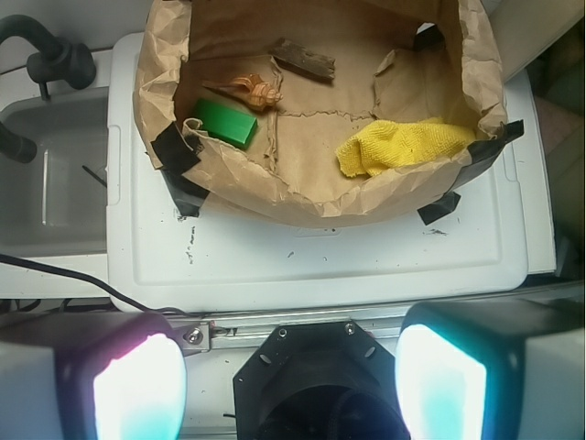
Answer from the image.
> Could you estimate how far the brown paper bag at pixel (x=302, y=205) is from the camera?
about 15.9 centimetres
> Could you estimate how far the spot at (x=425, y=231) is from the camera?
about 28.6 centimetres
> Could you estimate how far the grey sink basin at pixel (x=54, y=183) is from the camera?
about 37.9 centimetres
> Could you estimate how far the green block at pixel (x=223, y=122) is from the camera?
about 28.5 centimetres
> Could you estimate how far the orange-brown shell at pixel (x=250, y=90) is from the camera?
about 27.5 centimetres
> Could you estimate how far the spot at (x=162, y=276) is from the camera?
about 29.1 centimetres
